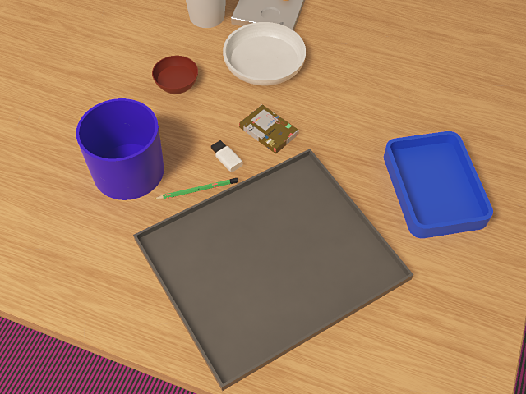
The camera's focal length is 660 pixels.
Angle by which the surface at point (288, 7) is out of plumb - 90°
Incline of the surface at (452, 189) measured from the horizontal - 0°
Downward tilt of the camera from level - 56°
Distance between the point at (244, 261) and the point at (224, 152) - 6.7in
